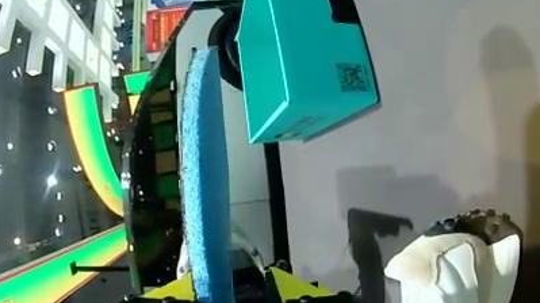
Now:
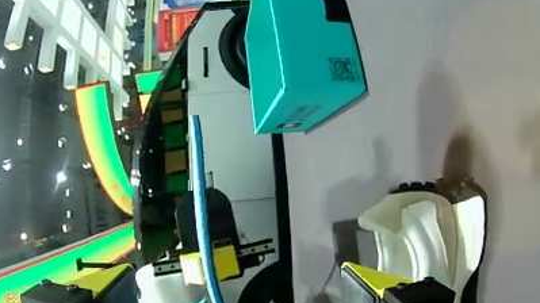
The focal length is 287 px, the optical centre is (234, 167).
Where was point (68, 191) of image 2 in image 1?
[59, 194]
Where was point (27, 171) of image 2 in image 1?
[18, 175]
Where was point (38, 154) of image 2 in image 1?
[28, 158]
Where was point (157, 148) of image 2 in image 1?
[147, 149]
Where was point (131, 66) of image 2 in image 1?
[120, 67]
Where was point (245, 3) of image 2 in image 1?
[235, 2]
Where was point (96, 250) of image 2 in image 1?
[90, 254]
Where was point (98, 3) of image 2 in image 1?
[85, 4]
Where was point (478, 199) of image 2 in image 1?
[514, 237]
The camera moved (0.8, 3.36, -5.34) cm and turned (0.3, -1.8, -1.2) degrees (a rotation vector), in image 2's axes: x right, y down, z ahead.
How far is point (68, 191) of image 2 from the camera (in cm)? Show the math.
In image 1: (59, 194)
Lens distortion: too large to triangulate
Estimated depth ≈ 607.4 cm
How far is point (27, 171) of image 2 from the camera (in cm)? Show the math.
In image 1: (18, 175)
Lens distortion: too large to triangulate
Estimated depth ≈ 494.5 cm
